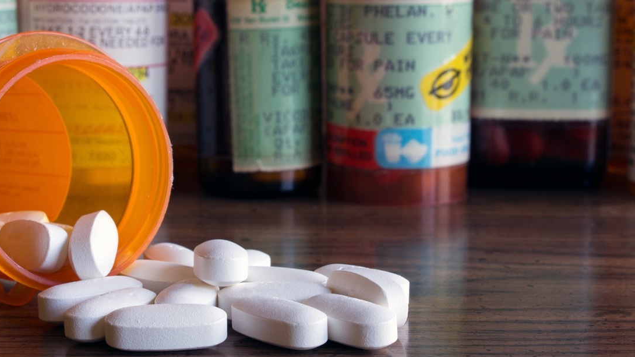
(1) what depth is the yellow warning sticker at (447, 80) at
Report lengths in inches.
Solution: Around 10.3 inches
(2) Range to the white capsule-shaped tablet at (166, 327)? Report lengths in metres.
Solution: Around 0.187 metres
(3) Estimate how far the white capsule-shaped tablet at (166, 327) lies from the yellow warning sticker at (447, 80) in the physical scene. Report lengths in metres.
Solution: Around 0.096 metres
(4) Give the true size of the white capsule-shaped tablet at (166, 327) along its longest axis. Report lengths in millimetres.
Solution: Around 16 millimetres
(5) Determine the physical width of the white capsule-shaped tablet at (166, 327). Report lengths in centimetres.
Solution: Around 0.6 centimetres
